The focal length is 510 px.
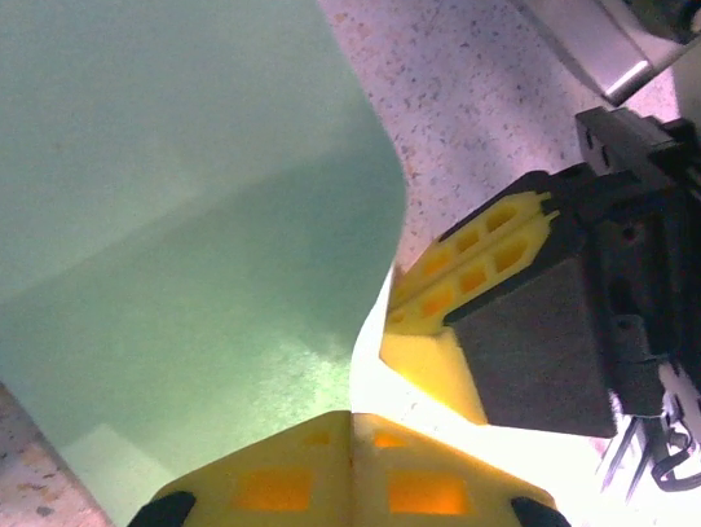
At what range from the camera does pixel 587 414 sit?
0.426ft

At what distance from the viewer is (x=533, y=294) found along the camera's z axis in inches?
4.50

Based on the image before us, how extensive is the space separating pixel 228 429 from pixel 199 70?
0.294 ft

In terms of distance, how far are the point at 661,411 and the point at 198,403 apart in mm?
120

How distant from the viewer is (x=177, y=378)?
0.119m

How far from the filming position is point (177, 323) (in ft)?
0.390

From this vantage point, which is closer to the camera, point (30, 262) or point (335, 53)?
point (30, 262)

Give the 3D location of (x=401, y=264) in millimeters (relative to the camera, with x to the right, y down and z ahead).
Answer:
(17, 0, 168)

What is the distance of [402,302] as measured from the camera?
15.0 centimetres

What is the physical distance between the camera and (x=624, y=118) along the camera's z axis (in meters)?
0.150

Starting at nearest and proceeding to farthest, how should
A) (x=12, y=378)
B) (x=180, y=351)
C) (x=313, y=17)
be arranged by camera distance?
(x=12, y=378) < (x=180, y=351) < (x=313, y=17)

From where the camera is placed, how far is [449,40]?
0.183 m

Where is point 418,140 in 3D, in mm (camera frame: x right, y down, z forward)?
(23, -42, 172)

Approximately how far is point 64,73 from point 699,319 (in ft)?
0.480

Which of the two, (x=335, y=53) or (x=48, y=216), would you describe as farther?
(x=335, y=53)

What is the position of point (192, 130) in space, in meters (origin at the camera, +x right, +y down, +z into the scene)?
(-0.038, -0.032, 0.120)

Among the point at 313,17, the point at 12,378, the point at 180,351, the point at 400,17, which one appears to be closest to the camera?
the point at 12,378

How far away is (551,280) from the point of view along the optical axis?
4.40 inches

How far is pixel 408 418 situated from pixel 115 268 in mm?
107

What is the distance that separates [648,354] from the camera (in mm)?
124

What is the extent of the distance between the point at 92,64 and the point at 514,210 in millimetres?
111

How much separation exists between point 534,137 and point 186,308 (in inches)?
6.74

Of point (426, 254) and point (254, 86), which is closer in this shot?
point (254, 86)
